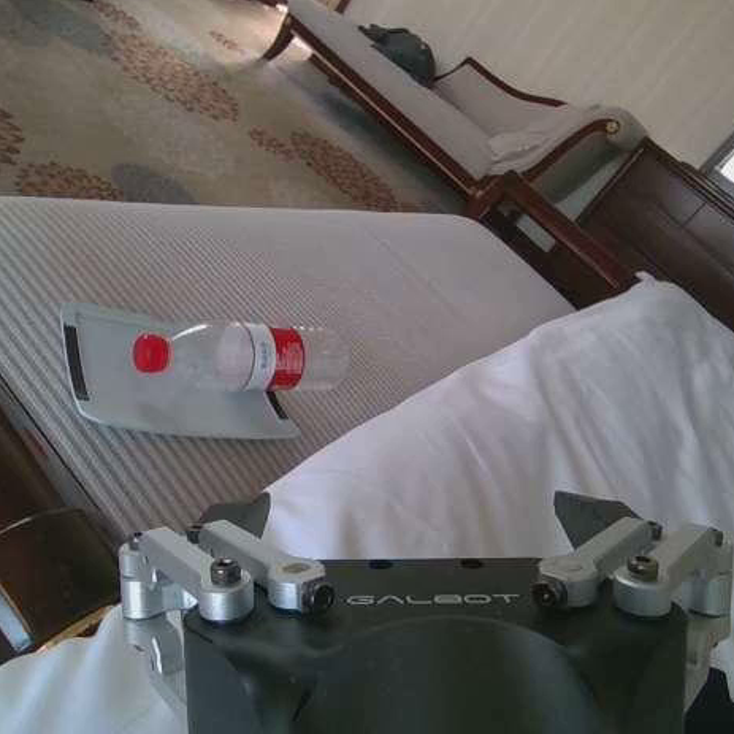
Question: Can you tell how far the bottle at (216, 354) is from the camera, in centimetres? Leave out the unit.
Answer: 53.9

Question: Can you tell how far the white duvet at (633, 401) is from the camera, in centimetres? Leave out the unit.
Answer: 68.4

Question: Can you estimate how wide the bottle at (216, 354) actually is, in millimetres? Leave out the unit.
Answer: 58

